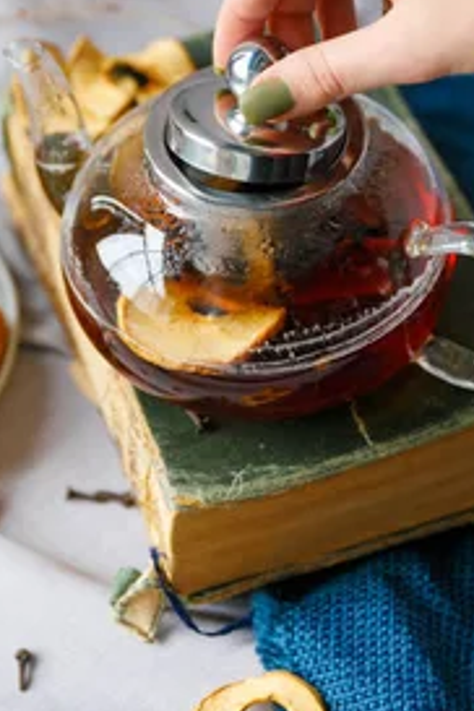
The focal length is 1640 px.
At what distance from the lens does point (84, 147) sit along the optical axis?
0.84 metres

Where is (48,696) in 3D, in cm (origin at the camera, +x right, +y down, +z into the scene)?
(-9, 16, 77)

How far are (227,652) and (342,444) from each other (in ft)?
0.40

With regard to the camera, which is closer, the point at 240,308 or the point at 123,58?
the point at 240,308

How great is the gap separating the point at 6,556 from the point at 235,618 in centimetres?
12

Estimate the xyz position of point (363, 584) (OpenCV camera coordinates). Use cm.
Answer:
(6, 11, 77)

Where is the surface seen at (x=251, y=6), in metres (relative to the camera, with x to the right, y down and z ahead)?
(0.01, -0.16, 0.73)

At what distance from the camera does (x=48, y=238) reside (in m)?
0.86

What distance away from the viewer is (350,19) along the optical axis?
822mm

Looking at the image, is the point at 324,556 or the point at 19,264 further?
the point at 19,264

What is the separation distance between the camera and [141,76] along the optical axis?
0.89m

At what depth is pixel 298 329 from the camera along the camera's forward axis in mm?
715

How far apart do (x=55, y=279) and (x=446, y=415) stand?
9.7 inches

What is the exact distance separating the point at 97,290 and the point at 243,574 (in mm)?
148

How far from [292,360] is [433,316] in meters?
0.08

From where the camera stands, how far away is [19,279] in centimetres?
94

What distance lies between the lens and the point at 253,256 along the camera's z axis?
720 mm

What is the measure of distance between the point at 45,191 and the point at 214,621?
9.1 inches

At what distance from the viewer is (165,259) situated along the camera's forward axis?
727 millimetres

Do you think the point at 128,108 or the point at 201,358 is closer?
the point at 201,358

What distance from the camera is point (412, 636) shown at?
2.42ft
